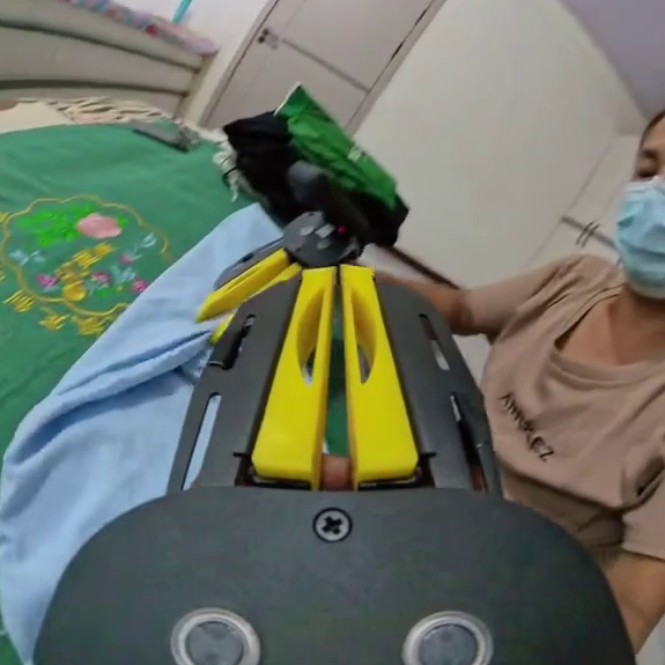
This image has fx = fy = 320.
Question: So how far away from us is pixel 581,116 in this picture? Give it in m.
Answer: 2.186 m

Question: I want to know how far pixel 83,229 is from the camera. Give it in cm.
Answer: 38.0 cm

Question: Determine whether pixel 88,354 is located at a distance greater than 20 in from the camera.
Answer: no

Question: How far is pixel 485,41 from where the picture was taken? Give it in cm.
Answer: 184.3 cm

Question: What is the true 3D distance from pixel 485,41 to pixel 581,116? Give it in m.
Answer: 1.311 m

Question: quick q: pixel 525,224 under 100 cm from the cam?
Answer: no

